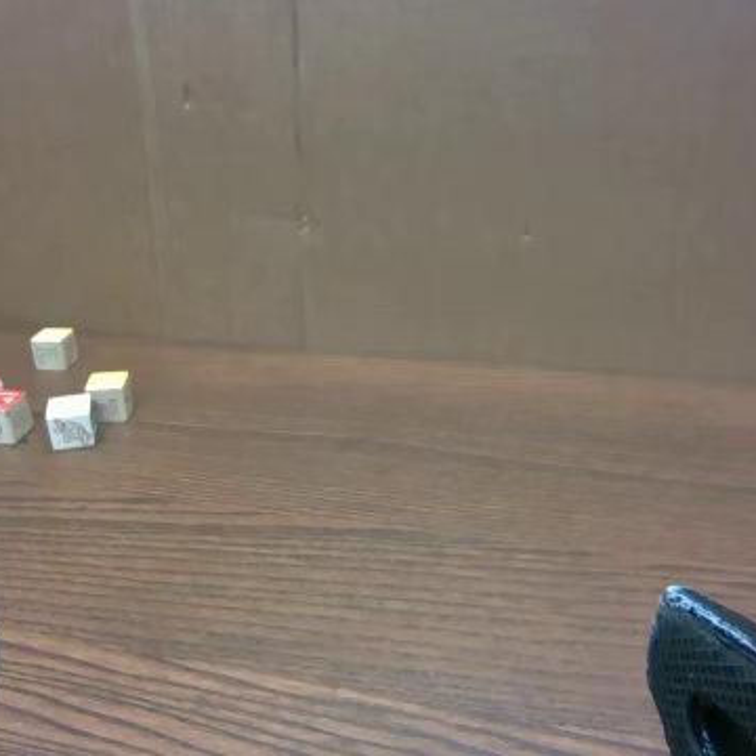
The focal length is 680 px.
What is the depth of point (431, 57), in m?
0.525
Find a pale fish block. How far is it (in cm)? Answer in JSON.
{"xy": [3, 412], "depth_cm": 49.5}
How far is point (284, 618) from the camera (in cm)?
34.6
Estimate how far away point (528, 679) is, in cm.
30.8
